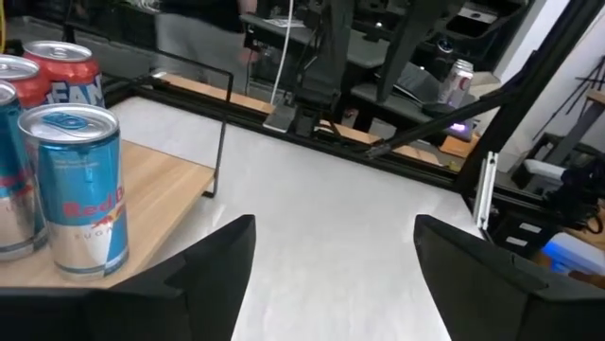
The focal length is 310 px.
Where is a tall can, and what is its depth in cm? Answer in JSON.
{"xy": [70, 131], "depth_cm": 18.8}
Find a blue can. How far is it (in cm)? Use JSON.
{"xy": [22, 222], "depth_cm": 23.0}
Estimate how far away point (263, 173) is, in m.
0.52
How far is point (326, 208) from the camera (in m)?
0.49
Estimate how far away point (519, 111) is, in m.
0.55
